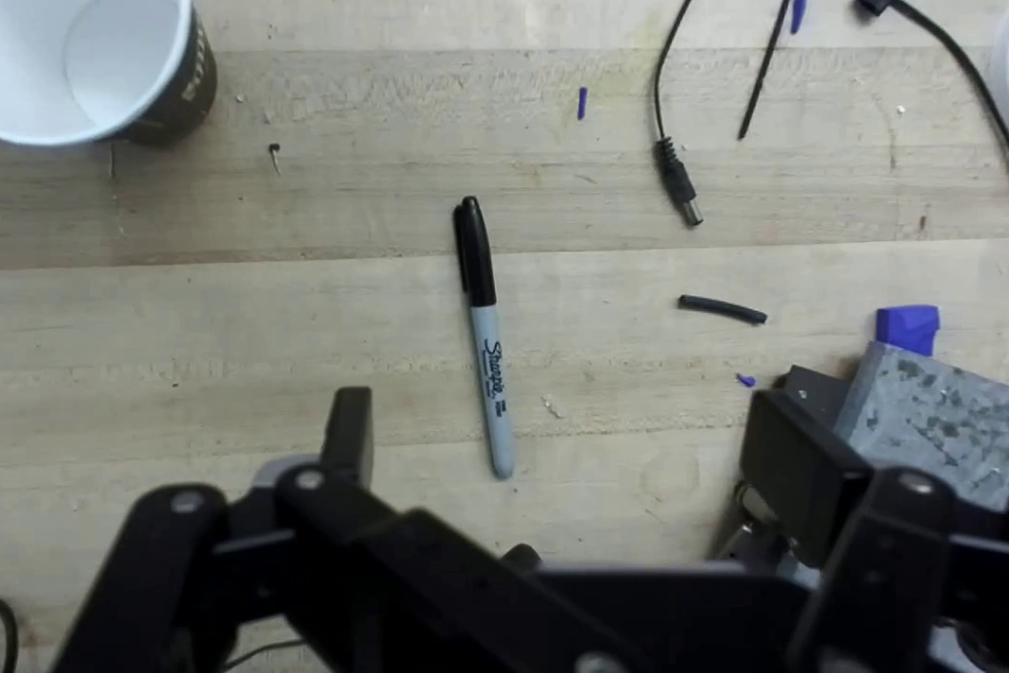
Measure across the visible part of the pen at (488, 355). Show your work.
Actual span ≈ 13.8 cm
Edges: (466, 197), (506, 479)
Span in the image = √((506 − 466)² + (479 − 197)²) = 285 px
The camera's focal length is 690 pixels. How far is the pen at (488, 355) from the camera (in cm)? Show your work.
Distance from the camera = focal length × actual span ÷ span in the image = 690 × 13.8 ÷ 285 = 33.4 cm
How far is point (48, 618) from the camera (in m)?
0.338
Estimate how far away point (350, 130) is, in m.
0.316
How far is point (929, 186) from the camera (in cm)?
34.5
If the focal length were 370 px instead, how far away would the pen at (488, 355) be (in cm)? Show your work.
Distance from the camera = focal length × actual span ÷ span in the image = 370 × 13.8 ÷ 285 = 17.9 cm
